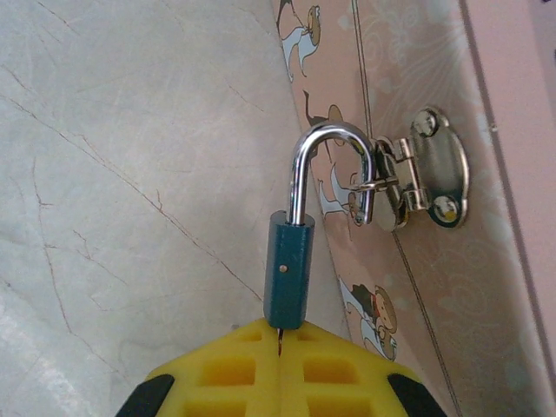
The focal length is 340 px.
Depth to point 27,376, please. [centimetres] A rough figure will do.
It's 11 cm away.
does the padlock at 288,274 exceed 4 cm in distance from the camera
yes
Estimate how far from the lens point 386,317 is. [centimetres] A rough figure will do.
It's 10 cm away.
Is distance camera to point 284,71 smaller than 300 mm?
yes
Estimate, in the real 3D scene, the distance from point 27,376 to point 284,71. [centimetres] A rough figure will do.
The distance is about 14 cm.
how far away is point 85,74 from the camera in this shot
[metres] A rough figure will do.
The depth is 0.12 m.
